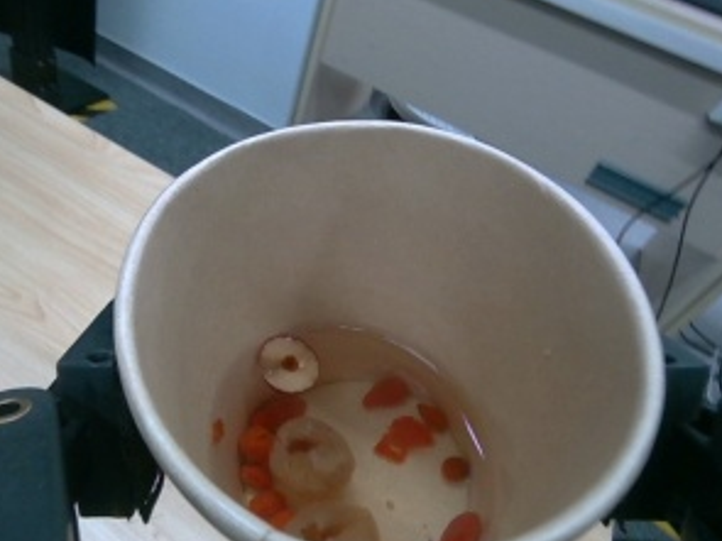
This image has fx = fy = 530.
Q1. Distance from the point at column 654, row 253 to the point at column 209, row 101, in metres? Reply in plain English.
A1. approx 1.37 meters

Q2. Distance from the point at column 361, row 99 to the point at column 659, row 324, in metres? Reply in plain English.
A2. approx 1.21 meters

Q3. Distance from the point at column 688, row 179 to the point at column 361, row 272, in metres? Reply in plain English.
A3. approx 1.36 meters

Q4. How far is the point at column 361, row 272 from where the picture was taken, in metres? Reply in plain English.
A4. 0.12 meters.

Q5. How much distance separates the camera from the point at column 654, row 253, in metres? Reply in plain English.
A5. 1.48 meters.

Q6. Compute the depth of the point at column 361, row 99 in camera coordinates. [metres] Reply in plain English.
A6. It's 1.97 meters away.

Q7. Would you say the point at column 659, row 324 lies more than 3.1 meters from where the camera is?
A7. No.

